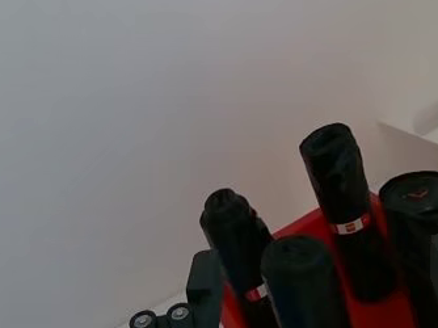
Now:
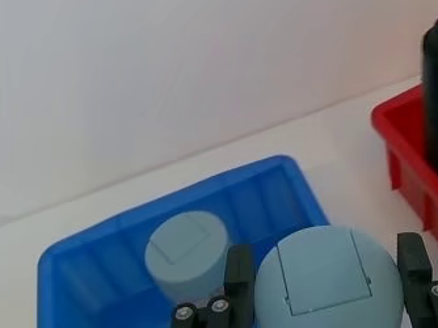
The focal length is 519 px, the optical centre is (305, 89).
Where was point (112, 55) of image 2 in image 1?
out of view
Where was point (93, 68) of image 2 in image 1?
out of view
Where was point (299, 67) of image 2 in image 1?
[157, 253]
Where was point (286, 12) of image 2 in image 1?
[132, 207]
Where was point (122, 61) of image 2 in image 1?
out of view
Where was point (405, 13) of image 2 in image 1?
[247, 188]
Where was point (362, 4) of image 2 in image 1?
[203, 188]
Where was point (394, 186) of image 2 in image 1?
out of view
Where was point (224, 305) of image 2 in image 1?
on the gripper
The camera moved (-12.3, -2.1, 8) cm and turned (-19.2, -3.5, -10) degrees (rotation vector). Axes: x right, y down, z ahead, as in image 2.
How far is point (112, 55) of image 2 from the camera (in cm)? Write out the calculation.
Match in image 1: out of view, so can't triangulate
Depth: about 39.7 cm
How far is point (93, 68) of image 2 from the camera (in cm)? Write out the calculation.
Match in image 1: out of view, so can't triangulate
Depth: about 39.8 cm
